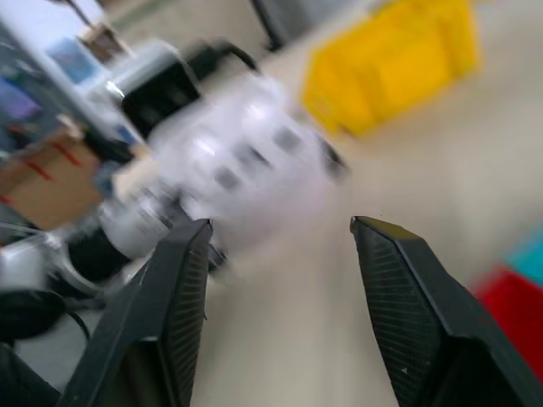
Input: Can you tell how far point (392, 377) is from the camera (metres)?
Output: 0.077 metres
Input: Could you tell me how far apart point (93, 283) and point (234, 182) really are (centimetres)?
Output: 23.0 centimetres
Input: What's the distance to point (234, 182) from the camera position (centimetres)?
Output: 12.2 centimetres
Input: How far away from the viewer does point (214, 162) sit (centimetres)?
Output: 12.0 centimetres
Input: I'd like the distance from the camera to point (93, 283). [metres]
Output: 0.288 metres
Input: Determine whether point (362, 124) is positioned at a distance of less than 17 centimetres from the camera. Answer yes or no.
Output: no
